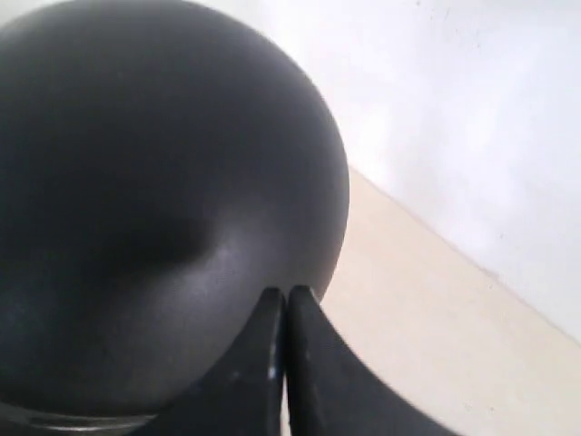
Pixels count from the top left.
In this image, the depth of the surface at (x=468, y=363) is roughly 53.3cm.
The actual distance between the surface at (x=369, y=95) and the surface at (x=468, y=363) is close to 38.2cm.
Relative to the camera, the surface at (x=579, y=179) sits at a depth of 46.8cm.
